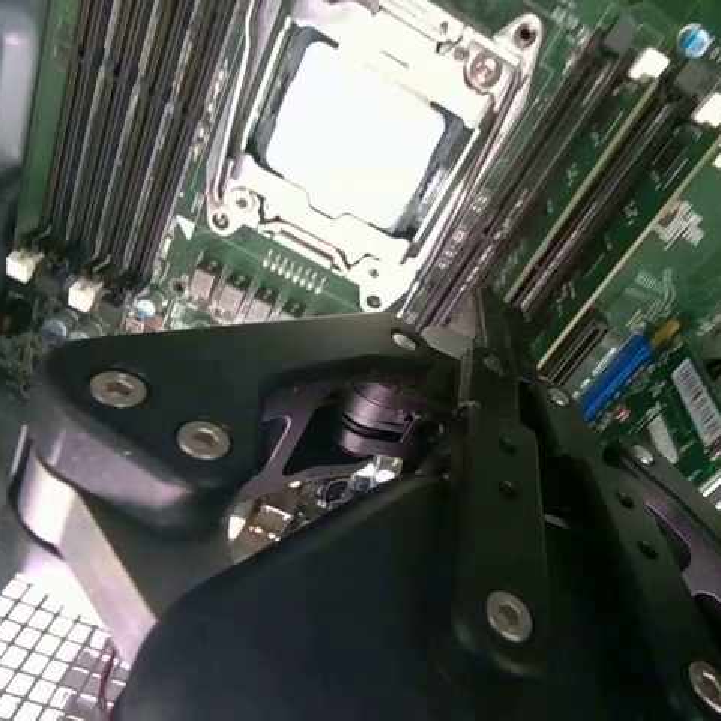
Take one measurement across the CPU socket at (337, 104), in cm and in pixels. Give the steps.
True span ≈ 7.0 cm
Opposite edges: (258, 63), (480, 179)
Span in pixels = √((480 - 258)² + (179 - 63)²) = 250 px
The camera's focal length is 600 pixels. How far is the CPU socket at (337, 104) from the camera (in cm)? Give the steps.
Distance from the camera = focal length · true span / span in pixels = 600 · 7.0 / 250 = 16.8 cm
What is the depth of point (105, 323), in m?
0.22
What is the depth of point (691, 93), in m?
0.15
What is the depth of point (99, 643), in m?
0.19
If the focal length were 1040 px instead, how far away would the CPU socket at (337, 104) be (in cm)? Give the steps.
Distance from the camera = focal length · true span / span in pixels = 1040 · 7.0 / 250 = 29.1 cm
